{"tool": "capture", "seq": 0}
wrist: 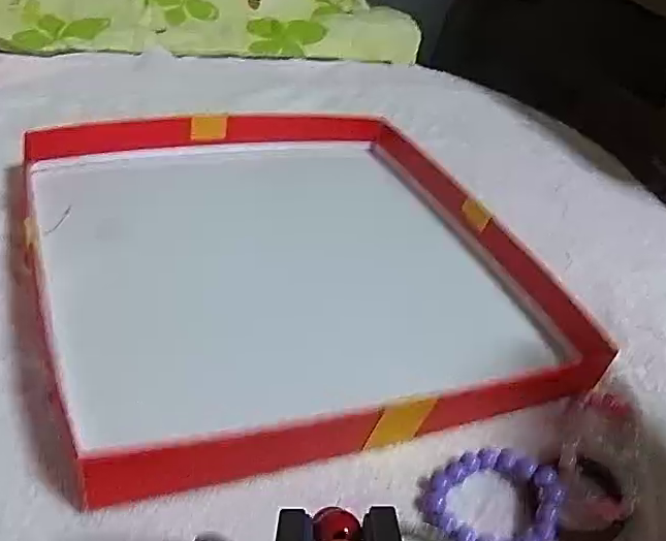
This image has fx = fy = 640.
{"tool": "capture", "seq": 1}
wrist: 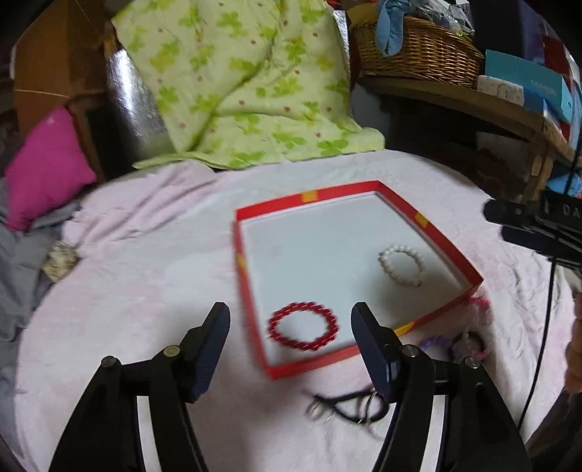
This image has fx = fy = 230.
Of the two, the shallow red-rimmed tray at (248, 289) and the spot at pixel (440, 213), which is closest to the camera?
shallow red-rimmed tray at (248, 289)
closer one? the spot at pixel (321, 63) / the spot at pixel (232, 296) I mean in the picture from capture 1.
spot at pixel (232, 296)
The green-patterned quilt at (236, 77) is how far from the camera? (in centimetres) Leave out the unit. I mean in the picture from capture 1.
65.8
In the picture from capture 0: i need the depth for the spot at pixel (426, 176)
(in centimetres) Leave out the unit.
44.2
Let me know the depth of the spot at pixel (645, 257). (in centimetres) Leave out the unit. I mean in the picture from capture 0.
48.1
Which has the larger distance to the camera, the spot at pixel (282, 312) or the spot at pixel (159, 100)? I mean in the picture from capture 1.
spot at pixel (159, 100)
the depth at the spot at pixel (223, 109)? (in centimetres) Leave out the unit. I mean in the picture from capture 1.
70.0
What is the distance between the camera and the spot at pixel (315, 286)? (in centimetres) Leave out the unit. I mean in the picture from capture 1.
25.7
